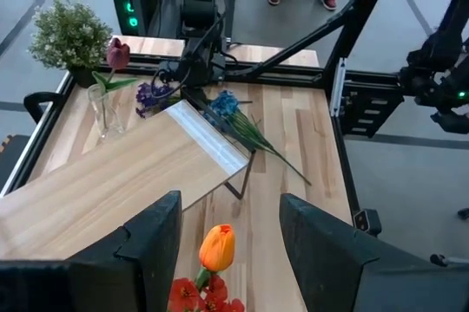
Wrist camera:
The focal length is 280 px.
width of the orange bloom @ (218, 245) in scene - 35 mm.
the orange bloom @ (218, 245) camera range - 290 mm.
